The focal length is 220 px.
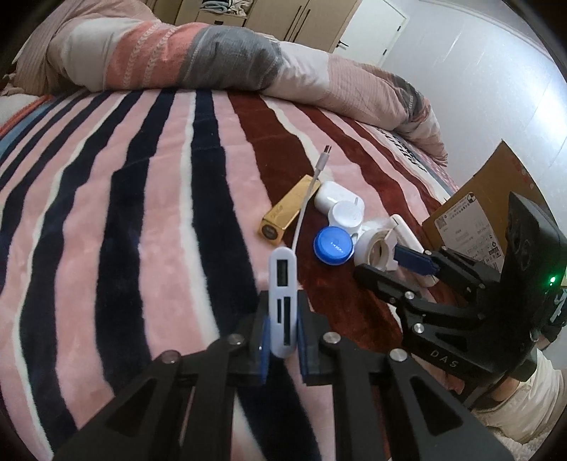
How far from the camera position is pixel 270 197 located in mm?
185

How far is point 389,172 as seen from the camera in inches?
12.89

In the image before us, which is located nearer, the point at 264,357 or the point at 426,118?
the point at 264,357

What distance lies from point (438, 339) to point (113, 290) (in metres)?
0.19

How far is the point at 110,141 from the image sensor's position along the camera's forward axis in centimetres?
16.3

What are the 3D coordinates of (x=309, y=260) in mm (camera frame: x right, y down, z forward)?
(20, 15, 161)

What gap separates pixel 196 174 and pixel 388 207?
0.23m

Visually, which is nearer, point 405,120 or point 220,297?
point 220,297

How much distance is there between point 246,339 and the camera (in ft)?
0.26

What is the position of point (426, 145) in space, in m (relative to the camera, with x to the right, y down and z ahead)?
(0.630, -0.413, 0.733)

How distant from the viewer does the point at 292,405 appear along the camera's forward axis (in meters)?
0.10

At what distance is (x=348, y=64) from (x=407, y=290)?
2.119ft

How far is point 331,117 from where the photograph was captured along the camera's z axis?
1.500 ft

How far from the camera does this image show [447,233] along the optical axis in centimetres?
22.9

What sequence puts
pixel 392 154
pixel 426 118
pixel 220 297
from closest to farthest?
pixel 220 297, pixel 392 154, pixel 426 118

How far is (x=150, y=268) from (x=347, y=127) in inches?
18.85

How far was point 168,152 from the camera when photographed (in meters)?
0.18

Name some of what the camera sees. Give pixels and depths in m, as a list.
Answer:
- gold bar-shaped box (287, 213): 0.161 m
- white card-reader hub (282, 294): 0.105 m
